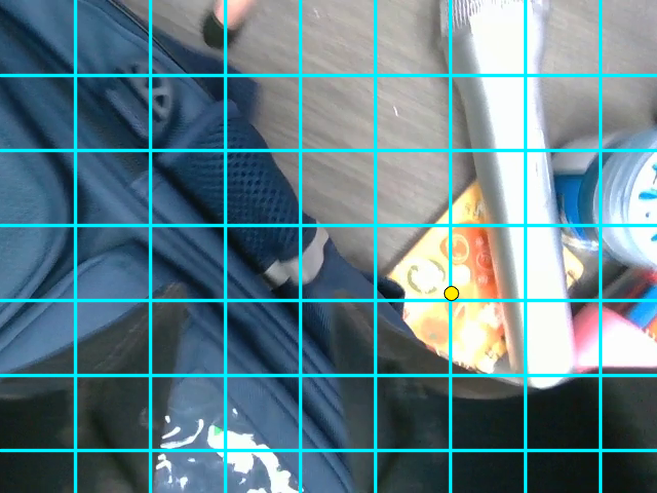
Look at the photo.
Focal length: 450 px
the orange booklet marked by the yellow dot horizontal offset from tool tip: Right by 11.2 cm
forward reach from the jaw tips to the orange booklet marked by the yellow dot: 6.1 cm
